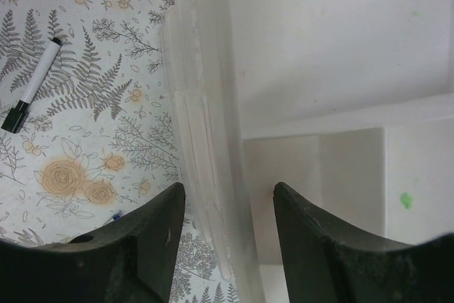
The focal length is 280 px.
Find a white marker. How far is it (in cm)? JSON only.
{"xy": [16, 117], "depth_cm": 27.1}
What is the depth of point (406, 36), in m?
0.17
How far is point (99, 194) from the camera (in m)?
0.32
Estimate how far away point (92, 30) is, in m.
0.29
